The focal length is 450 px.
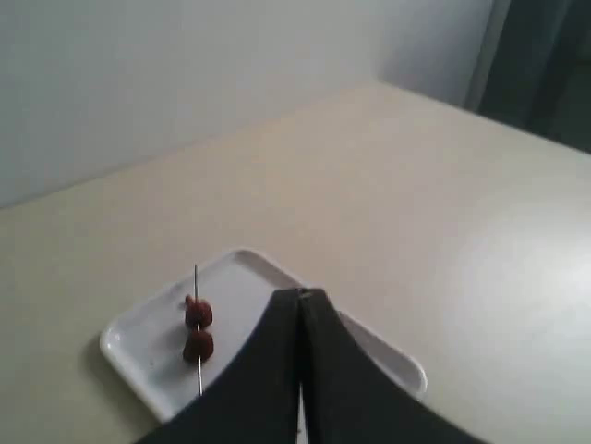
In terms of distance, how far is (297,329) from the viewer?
9.5 centimetres

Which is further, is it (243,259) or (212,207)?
(212,207)

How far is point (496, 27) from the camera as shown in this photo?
1238 millimetres

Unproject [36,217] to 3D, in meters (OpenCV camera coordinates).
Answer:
(-0.327, 0.021, 0.583)

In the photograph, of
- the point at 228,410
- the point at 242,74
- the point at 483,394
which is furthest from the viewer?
the point at 242,74

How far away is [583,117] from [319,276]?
1561 millimetres

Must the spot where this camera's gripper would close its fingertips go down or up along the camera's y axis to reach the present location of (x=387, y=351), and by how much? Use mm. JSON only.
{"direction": "down", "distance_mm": 110}

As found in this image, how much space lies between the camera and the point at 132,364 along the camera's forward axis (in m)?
0.409

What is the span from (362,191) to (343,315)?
24.7 centimetres

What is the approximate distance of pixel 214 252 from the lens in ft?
1.774

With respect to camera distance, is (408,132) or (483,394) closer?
(483,394)

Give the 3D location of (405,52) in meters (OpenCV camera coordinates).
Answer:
(0.270, -0.359, 1.101)

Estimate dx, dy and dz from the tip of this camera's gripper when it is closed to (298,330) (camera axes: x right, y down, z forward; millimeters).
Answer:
(-1, -5, -25)

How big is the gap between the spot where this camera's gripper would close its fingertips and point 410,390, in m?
0.329

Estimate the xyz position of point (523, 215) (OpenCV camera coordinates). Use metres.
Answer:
(0.317, 0.020, 0.633)

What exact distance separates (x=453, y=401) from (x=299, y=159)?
0.437 metres

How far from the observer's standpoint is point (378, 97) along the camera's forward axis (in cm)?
97.8

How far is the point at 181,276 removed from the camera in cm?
50.6

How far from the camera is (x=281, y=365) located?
0.080m

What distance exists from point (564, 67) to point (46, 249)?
1.754 m

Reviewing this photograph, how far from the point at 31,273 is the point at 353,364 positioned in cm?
51.8

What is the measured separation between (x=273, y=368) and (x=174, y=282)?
42.9 centimetres

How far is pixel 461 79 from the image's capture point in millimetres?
1376

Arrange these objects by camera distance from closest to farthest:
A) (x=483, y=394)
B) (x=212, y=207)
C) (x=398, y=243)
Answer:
(x=483, y=394)
(x=398, y=243)
(x=212, y=207)

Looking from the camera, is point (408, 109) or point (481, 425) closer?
point (481, 425)

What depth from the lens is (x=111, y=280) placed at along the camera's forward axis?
0.497m

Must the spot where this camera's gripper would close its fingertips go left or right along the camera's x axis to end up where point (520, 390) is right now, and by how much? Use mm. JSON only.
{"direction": "right", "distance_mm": 199}
